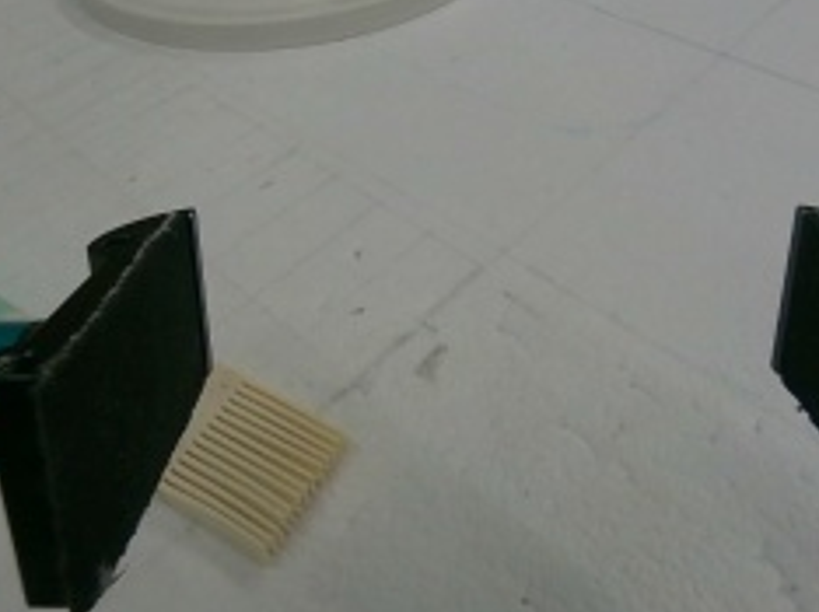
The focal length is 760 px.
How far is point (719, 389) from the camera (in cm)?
17.1
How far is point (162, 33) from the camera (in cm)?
29.4
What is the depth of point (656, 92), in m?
0.254
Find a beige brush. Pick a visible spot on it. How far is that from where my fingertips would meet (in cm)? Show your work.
Where the fingertips would meet: pixel (472, 267), depth ≈ 11.2 cm
Beige brush: pixel (257, 459), depth ≈ 16.3 cm
Ahead = object depth - fingertip depth = 16.3 - 11.2 = 5.1 cm
Right of the fingertips ≈ -4.2 cm
Down from the fingertips ≈ 4.4 cm
Distance = sqrt(ahead^2 + right^2 + down^2) = sqrt(5.1^2 + (-4.2)^2 + 4.4^2) = 7.9 cm
